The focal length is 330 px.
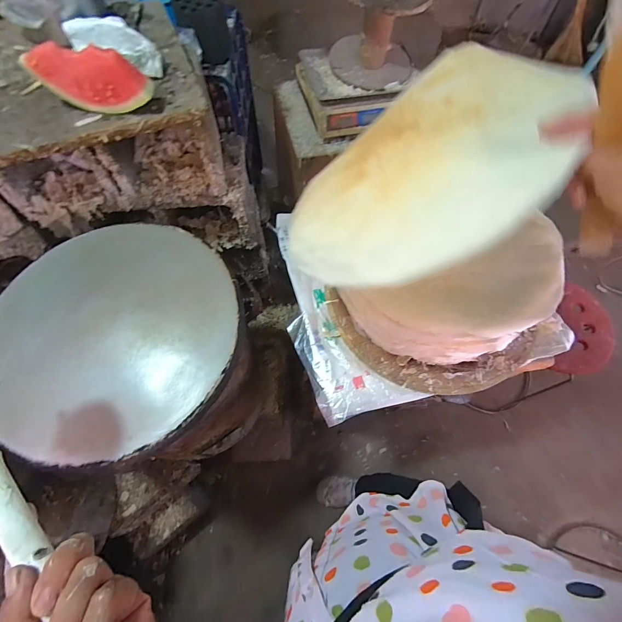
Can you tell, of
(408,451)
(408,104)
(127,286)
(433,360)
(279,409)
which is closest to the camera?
(408,104)

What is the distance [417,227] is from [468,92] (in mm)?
186

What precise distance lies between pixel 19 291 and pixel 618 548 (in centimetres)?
175.3

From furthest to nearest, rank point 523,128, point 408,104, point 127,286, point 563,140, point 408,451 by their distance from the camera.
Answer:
point 408,451 → point 127,286 → point 408,104 → point 523,128 → point 563,140

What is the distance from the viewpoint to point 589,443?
1.227 metres

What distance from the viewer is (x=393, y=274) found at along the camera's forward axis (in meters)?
0.345

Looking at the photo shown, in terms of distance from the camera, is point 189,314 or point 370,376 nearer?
point 189,314

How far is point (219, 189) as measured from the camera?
680 millimetres

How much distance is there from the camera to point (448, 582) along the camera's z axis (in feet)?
0.734

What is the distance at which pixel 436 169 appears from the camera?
357 millimetres

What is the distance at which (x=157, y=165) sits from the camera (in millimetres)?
654

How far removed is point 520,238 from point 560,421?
40.70 inches

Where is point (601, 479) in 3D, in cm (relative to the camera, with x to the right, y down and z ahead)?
(103.9, 60.4, 118.6)

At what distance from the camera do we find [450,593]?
0.707 feet

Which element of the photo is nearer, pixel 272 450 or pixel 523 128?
pixel 523 128

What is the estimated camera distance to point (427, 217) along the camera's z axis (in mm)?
341

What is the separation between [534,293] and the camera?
0.552m

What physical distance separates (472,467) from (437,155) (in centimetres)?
119.7

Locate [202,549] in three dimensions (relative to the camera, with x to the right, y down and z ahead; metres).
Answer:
(-0.337, 0.746, 1.035)

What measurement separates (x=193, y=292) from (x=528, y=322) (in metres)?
0.536

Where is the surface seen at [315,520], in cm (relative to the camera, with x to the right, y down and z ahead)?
(1.3, 67.5, 106.9)

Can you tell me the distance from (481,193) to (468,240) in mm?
47

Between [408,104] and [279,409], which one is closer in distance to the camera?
[408,104]
